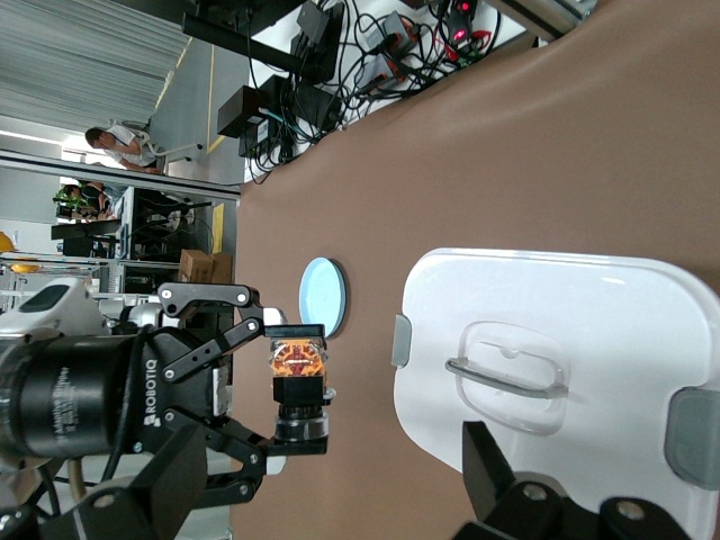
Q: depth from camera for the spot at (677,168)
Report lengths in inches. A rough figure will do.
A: 18 in
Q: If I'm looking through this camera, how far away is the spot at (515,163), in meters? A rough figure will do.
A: 0.61 m
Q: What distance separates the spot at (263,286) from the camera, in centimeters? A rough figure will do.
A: 131 cm
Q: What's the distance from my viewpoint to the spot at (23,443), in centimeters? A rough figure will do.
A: 22 cm
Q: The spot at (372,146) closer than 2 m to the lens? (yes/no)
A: yes
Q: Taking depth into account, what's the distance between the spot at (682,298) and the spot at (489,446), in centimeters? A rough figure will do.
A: 26 cm
